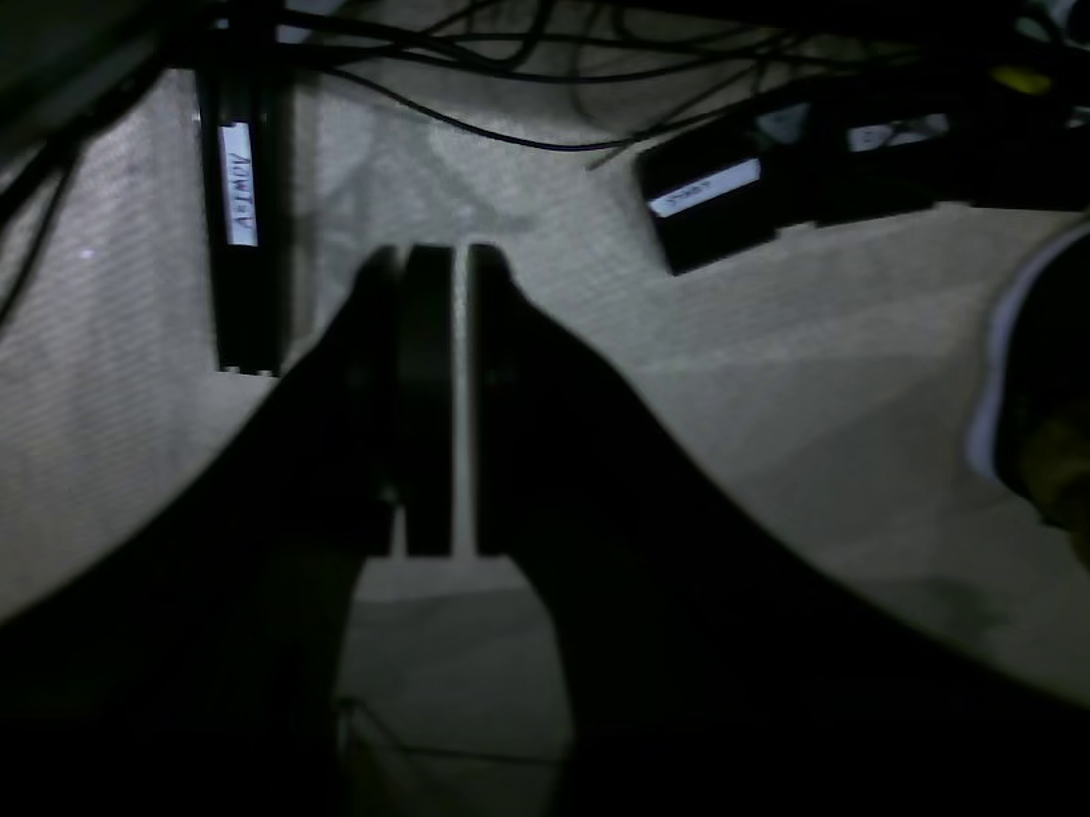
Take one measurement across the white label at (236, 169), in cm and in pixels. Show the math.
True span ≈ 8.9 cm
Edges: (233, 123), (243, 245)
Apparent span = √((243 - 233)² + (245 - 123)²) = 122 px
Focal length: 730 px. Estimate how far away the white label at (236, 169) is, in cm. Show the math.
Distance = focal length · true span / apparent span = 730 · 8.9 / 122 = 53.3 cm
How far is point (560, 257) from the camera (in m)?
0.600
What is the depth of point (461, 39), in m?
0.510
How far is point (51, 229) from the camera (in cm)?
59.0
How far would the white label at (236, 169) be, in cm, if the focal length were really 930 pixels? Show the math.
Distance = focal length · true span / apparent span = 930 · 8.9 / 122 = 67.8 cm
